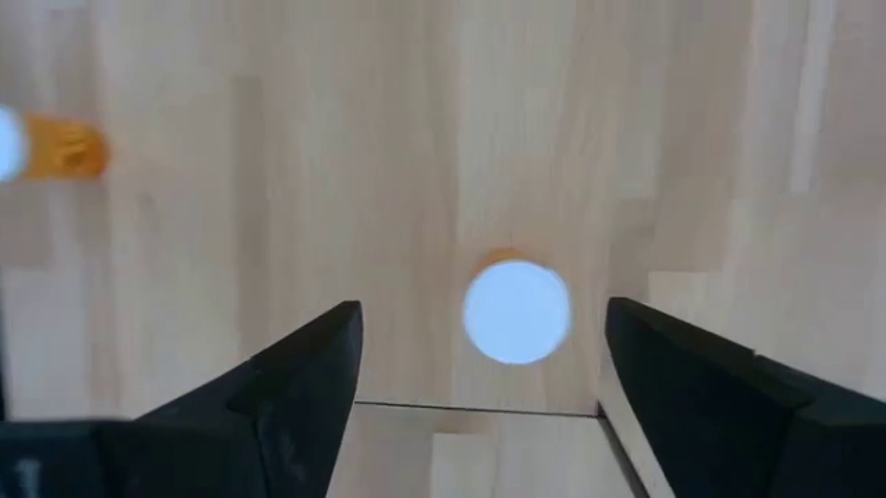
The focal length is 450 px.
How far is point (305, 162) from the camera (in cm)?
26.0
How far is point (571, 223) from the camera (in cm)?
25.6
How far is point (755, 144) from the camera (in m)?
0.283
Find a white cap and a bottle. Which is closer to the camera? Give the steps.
White cap: pixel (518, 309), depth ≈ 19.4 cm
Bottle: pixel (53, 147), depth ≈ 27.2 cm
Comparison: 19.4 < 27.2
Closer: white cap
